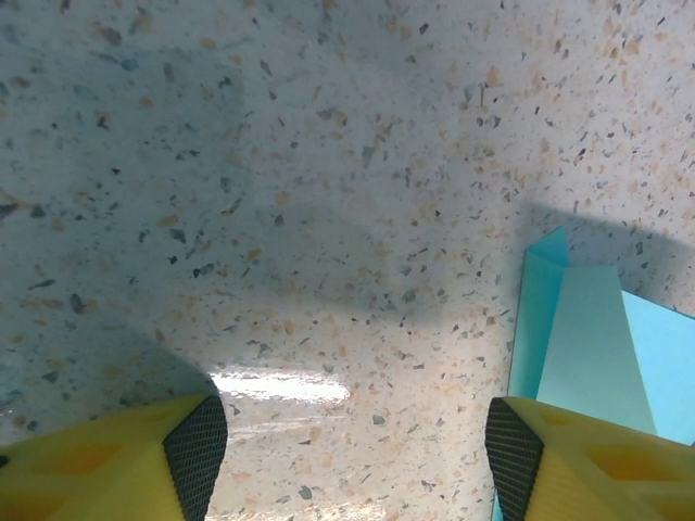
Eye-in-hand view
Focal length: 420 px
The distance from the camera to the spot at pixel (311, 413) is 10.3 centimetres.
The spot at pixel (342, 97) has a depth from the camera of 8.2 centimetres.
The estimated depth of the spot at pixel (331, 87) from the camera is 8.1 centimetres.
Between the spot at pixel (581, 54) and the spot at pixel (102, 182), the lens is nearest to the spot at pixel (102, 182).
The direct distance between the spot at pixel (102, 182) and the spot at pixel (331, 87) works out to 4.4 centimetres.
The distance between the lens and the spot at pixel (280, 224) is 8.5 centimetres.
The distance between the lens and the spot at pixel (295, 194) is 8.4 centimetres.
